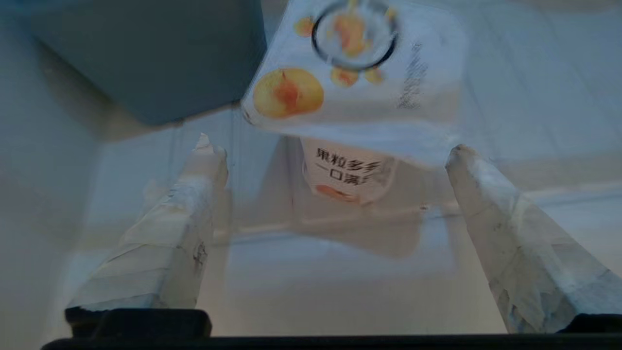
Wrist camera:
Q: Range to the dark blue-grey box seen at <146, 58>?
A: The dark blue-grey box seen at <146, 58> sits about 15.2 centimetres away.
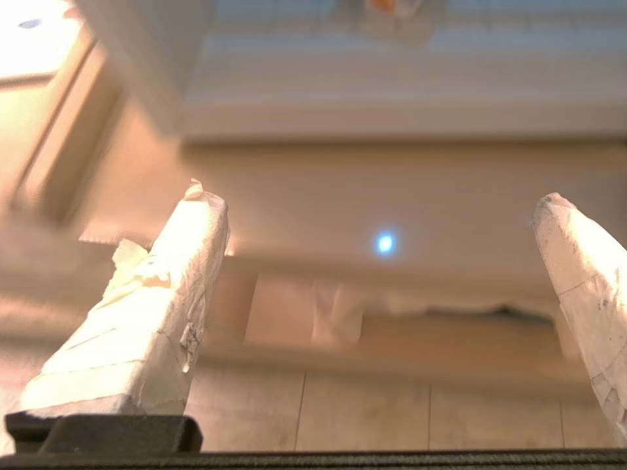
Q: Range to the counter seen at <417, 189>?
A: The counter seen at <417, 189> sits about 29.5 centimetres away.
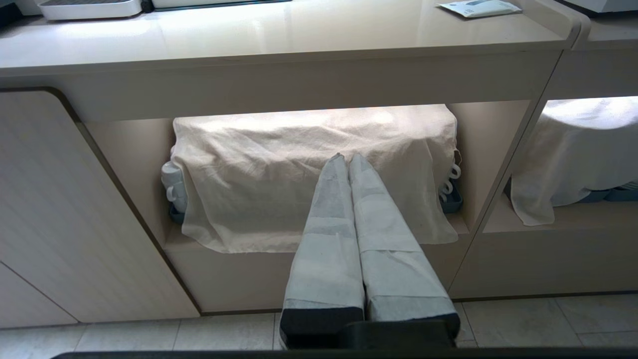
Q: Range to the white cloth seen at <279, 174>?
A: The white cloth seen at <279, 174> sits about 82.1 centimetres away.
